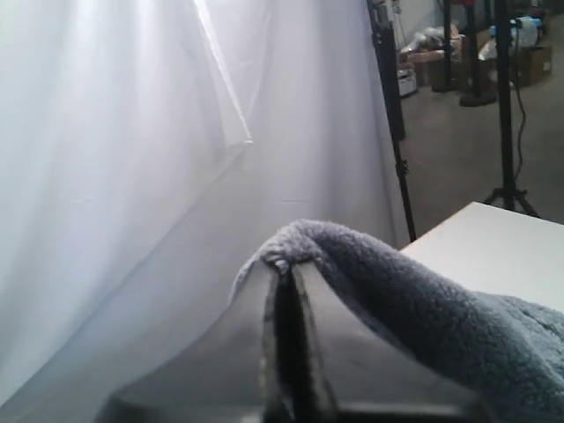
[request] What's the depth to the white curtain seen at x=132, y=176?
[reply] Approximately 102.5 centimeters.
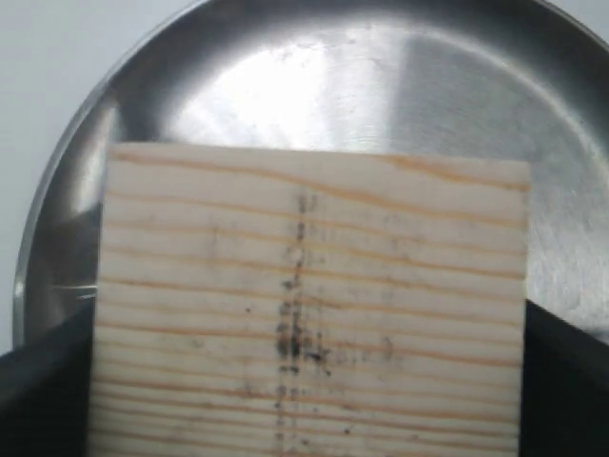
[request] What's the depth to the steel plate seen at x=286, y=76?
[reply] Approximately 20.2 centimeters.
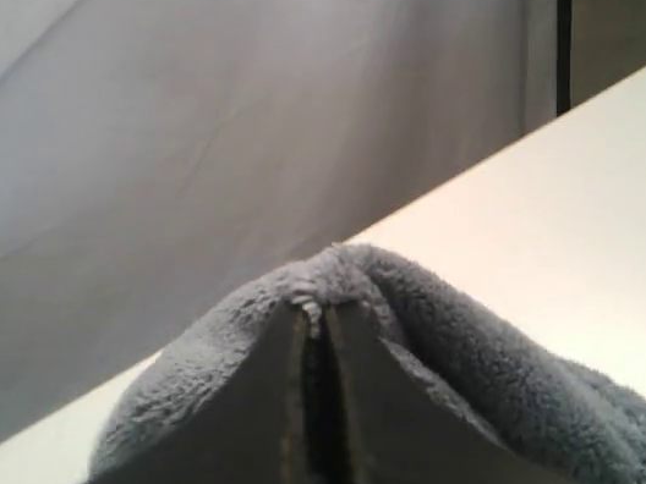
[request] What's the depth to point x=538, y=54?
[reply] Approximately 107.5 centimeters.
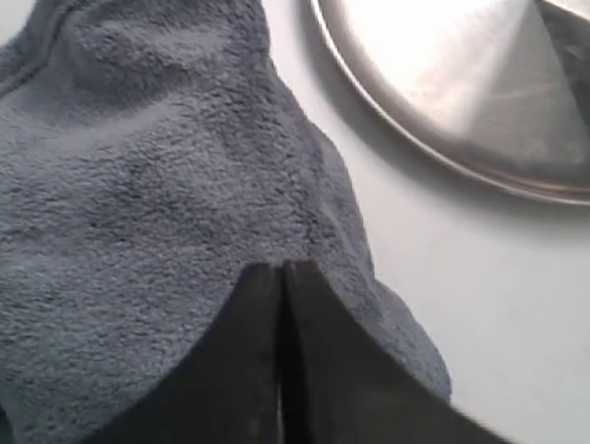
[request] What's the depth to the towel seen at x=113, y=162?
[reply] Approximately 20.1 centimeters.
